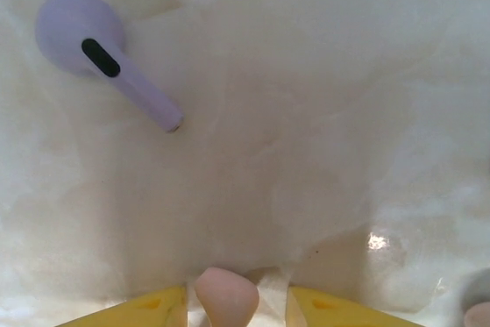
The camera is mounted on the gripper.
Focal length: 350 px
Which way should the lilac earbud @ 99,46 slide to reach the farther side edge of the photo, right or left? right
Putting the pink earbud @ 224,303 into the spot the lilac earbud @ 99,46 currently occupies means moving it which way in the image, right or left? left
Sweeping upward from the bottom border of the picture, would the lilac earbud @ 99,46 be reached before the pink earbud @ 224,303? no
